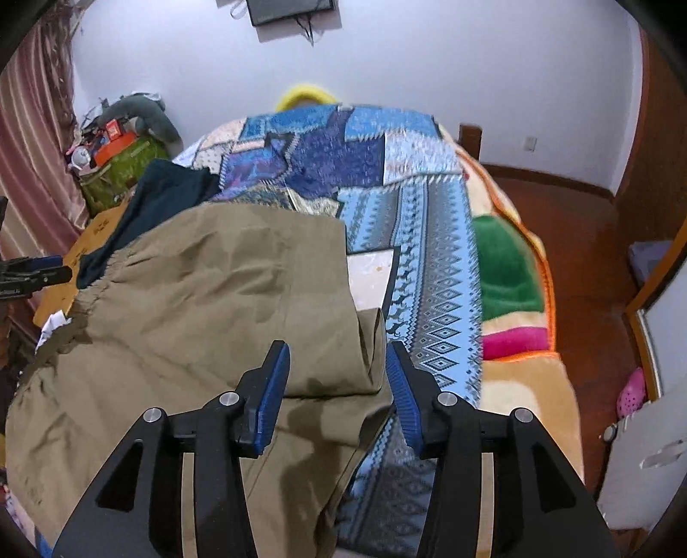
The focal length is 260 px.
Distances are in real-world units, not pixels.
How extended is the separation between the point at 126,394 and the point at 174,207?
375 millimetres

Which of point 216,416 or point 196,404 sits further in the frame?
point 196,404

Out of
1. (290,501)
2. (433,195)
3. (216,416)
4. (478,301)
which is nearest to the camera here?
(216,416)

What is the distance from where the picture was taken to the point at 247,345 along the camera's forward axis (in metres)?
0.196

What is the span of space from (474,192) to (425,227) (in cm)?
9.5

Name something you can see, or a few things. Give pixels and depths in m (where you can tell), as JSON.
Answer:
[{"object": "patchwork blanket", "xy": [429, 266], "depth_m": 0.248}, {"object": "wooden floor", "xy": [579, 240]}]

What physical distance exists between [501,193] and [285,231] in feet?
0.943

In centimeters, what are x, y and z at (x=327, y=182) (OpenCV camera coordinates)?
(-1.4, -17.7, 43.6)

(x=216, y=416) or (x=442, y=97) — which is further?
(x=442, y=97)

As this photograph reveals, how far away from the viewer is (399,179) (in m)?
0.365

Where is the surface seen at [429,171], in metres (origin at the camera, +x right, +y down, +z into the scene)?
(0.135, -0.164, 0.342)

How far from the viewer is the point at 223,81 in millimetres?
1035

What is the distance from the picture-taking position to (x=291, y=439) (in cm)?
15.3

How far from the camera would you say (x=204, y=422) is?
63mm

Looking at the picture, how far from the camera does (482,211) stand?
0.896 feet

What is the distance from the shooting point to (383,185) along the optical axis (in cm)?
37.9

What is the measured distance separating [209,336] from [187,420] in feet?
0.483

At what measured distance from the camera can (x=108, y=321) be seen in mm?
208
